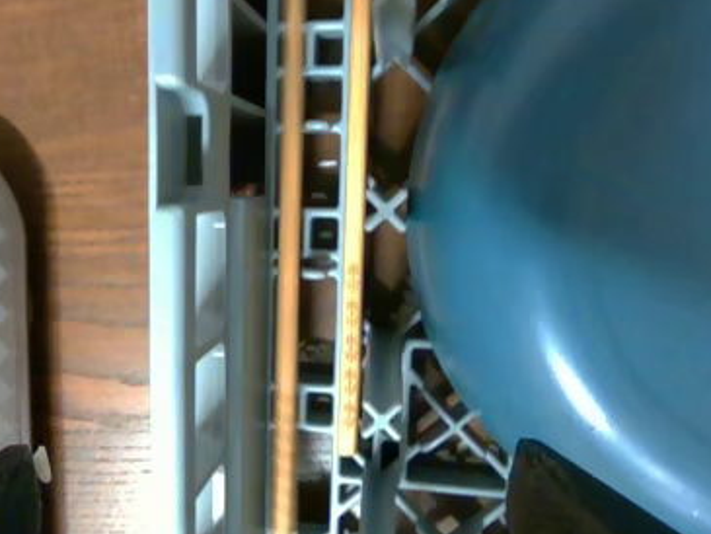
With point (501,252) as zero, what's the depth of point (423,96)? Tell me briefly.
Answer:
I'd say 3.1 in.
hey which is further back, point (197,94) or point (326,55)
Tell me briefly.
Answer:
The more distant is point (326,55).
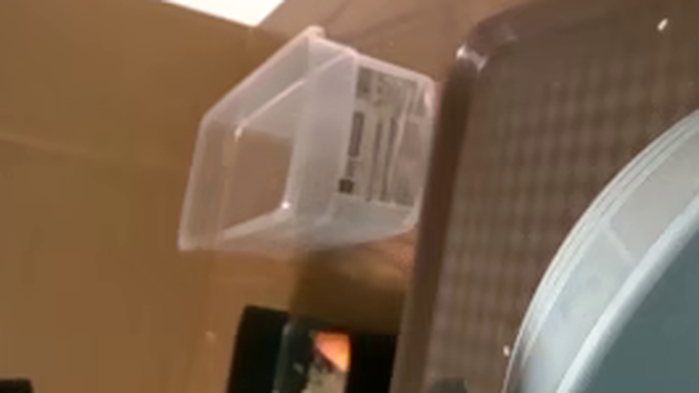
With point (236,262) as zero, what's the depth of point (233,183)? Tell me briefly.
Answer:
I'd say -7.1 in.
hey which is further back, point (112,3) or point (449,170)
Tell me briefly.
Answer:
The more distant is point (112,3).
